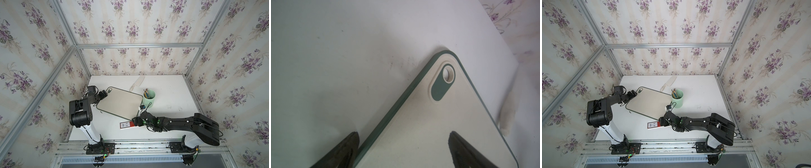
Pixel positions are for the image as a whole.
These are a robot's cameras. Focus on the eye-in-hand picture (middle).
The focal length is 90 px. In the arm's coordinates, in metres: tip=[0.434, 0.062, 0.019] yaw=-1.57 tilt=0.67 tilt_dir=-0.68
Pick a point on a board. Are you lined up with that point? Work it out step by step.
Board: pixel (430, 123)
Where the gripper would land if lowered vertically: (399, 130)
Offset right in the picture ≈ 0.046 m
Offset up in the picture ≈ 0.001 m
Picture right, in the arm's axes = (cos(yaw), sin(yaw)) = (cos(-1.57), sin(-1.57)) = (0.001, -1.000)
Picture up, in the arm's axes = (-sin(yaw), cos(yaw)) = (1.000, 0.001)
Move = offset right * picture right + offset up * picture up = 0.046 * (0.001, -1.000) + 0.001 * (1.000, 0.001) = (0.001, -0.046) m
New position = tip + move = (0.434, 0.062) + (0.001, -0.046) = (0.435, 0.016) m
Length of the move = sqrt(0.001^2 + (-0.046)^2) = 0.046 m
Lined up (within 0.02 m)? 0.046 >= 0.02, so no
